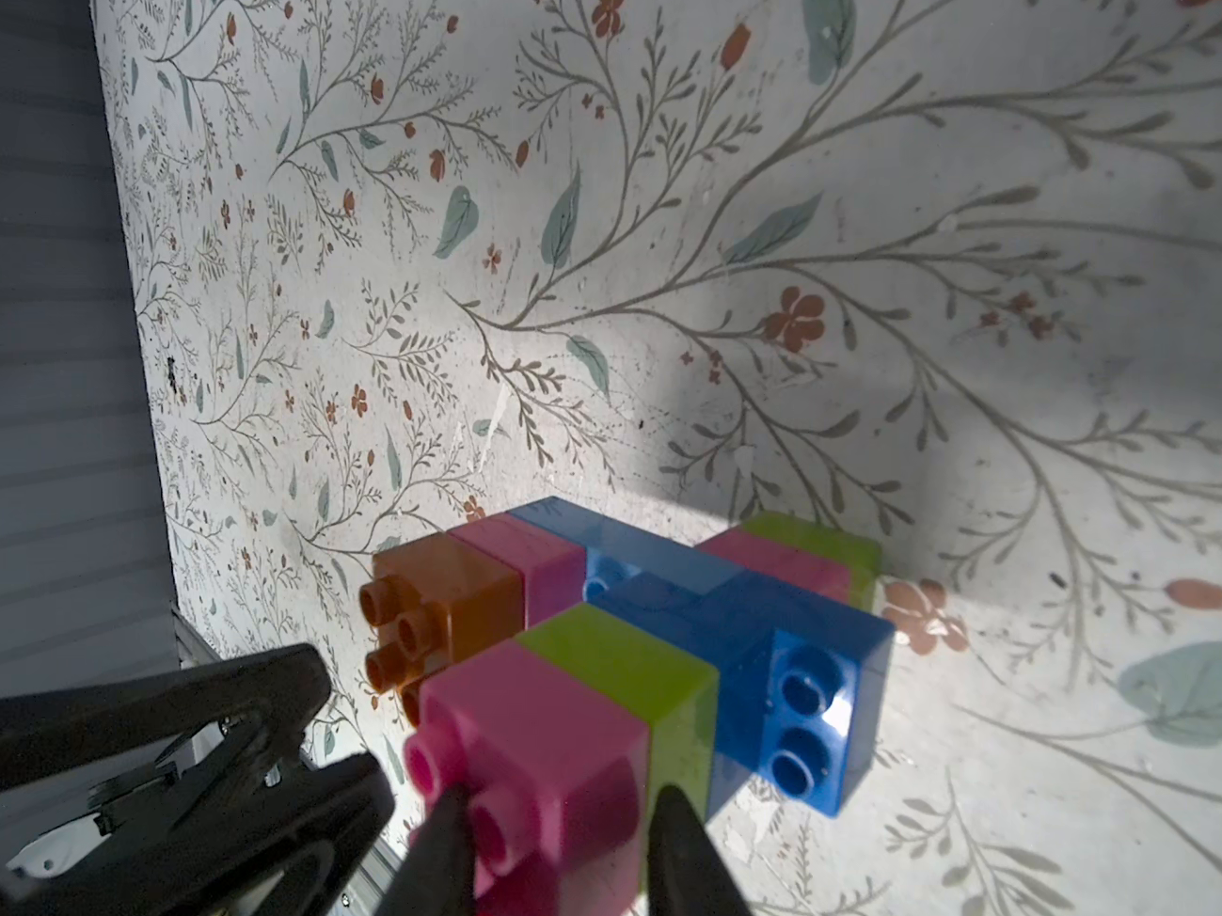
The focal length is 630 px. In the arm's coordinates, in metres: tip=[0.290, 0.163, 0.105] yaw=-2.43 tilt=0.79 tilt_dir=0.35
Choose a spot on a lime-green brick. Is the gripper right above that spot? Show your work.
Lime-green brick: at (625, 665)
Going straight down, the gripper lands at: (576, 819)
Error right in the picture: about -0.004 m
Error up in the picture: about 0.015 m
Picture right, in the arm's axes = (cos(yaw), sin(yaw)) = (cos(-2.43), sin(-2.43)) = (-0.757, -0.653)
Picture up, in the arm's axes = (-sin(yaw), cos(yaw)) = (0.653, -0.757)
Move = error right * picture right + error up * picture up = -0.004 * (-0.757, -0.653) + 0.015 * (0.653, -0.757) = (0.013, -0.009) m
New position = tip + move = (0.290, 0.163) + (0.013, -0.009) = (0.303, 0.154) m
Length of the move = sqrt(0.013^2 + (-0.009)^2) = 0.016 m
Lined up (within 0.02 m)? 0.016 < 0.02, so yes
